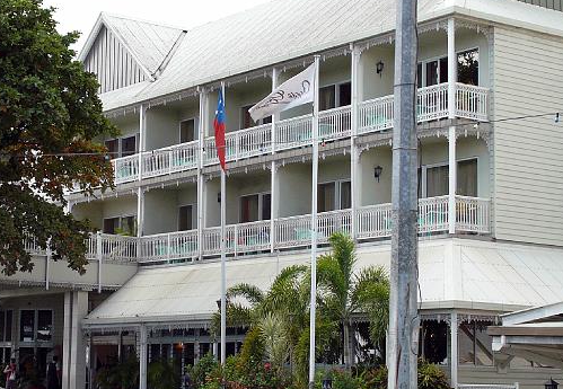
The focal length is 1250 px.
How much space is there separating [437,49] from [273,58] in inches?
197

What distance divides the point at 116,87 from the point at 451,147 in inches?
710

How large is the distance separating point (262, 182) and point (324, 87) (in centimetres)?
385

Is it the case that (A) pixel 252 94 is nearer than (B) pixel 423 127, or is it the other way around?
(B) pixel 423 127

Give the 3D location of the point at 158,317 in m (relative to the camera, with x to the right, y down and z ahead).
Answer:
(-3.45, 3.45, 35.06)

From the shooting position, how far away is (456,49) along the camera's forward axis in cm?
3214

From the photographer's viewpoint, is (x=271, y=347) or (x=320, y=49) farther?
(x=320, y=49)

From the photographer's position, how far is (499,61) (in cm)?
3110

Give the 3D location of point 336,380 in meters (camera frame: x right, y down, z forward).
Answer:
(1.08, 3.64, 24.57)

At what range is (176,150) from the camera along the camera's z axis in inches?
1542

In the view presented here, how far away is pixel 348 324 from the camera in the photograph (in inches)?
1086

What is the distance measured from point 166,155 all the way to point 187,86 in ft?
8.48

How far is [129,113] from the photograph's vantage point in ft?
141

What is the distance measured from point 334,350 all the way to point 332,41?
8.66 m

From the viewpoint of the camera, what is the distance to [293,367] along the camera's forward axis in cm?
2745

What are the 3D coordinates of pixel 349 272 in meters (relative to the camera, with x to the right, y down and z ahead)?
(1.48, 1.71, 27.54)

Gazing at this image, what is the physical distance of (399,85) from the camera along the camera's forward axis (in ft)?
43.2

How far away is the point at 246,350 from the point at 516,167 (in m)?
8.23

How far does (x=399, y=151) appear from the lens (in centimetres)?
1299

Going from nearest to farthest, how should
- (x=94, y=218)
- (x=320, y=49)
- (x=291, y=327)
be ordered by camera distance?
(x=291, y=327)
(x=320, y=49)
(x=94, y=218)

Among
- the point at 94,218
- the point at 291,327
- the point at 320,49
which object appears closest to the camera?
the point at 291,327

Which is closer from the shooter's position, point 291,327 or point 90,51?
point 291,327

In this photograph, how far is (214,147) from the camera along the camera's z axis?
37.6 meters
